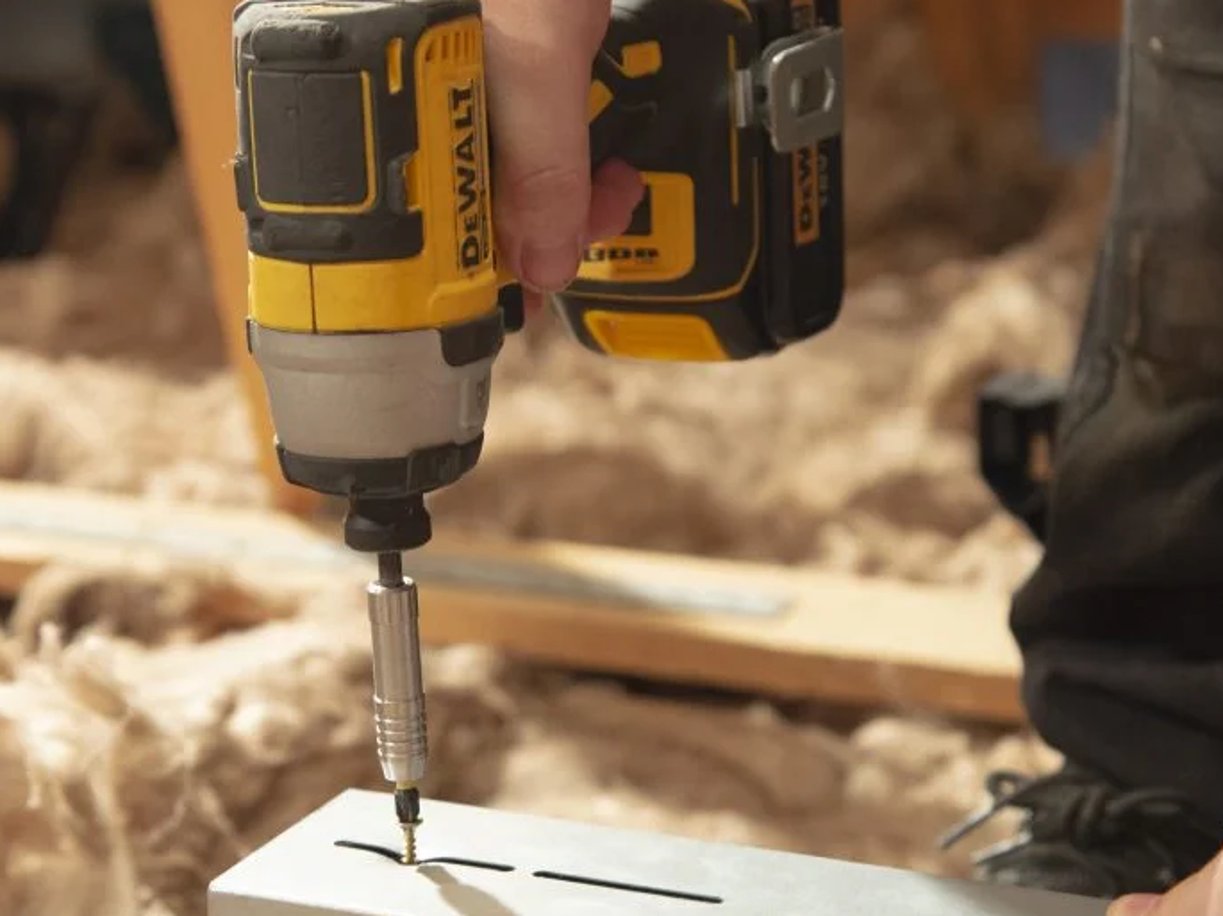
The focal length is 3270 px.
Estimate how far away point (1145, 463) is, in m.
0.88
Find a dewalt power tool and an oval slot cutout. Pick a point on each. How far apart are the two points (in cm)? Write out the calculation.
Dewalt power tool: at (438, 268), depth ≈ 75.8 cm
Oval slot cutout: at (425, 861), depth ≈ 79.3 cm
Gap in the image plane ≈ 14.2 cm
Depth gap = 79.3 − 75.8 = 3.5 cm
Total distance = √(gap in the image plane² + depth gap²) = √(14.2² + 3.5²) = 14.6 cm
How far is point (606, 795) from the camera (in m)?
1.00
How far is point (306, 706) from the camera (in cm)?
97.5
